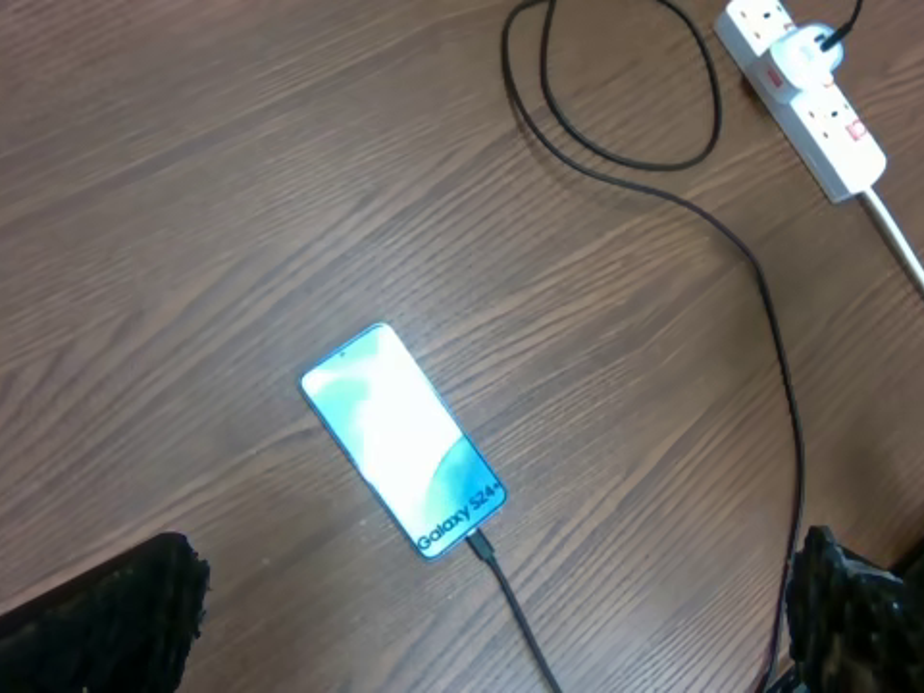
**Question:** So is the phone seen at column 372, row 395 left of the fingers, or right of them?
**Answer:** left

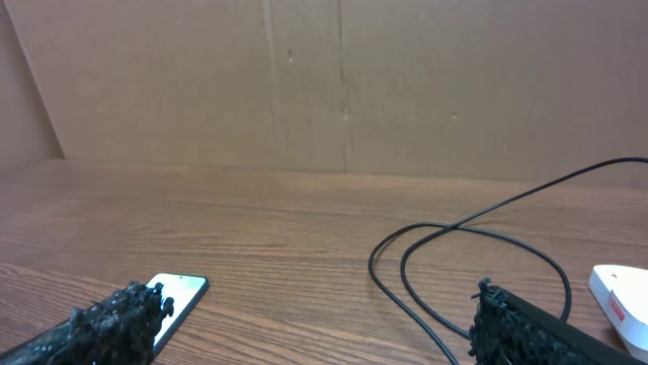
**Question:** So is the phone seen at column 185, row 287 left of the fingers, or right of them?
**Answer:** left

